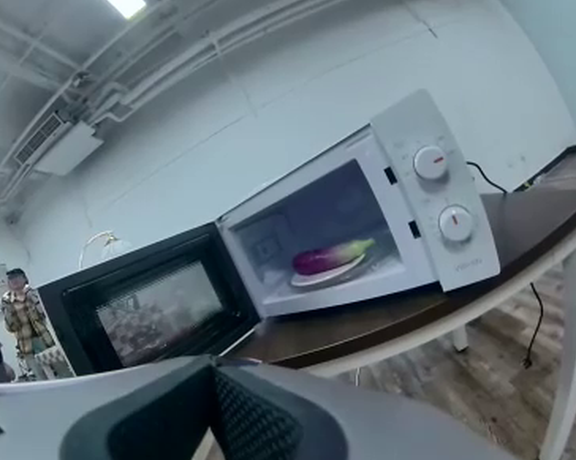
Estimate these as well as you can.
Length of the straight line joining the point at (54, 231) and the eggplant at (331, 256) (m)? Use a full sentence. The distance of the point at (54, 231) from the eggplant at (331, 256) is about 4.09 m.
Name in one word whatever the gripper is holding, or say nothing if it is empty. nothing
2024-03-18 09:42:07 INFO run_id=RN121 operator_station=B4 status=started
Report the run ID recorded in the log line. The run ID is RN121.
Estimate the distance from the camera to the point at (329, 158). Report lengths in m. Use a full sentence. Along the camera's viewing axis, the point at (329, 158) is 0.35 m out.
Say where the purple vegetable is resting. on a plate inside the microwave
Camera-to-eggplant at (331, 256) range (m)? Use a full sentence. In camera coordinates, the eggplant at (331, 256) has a depth of 0.44 m.
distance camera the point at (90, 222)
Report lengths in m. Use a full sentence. The distance from the camera to the point at (90, 222) is 2.46 m.
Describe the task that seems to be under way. The robot seems to be putting food into a microwave or taking it out.
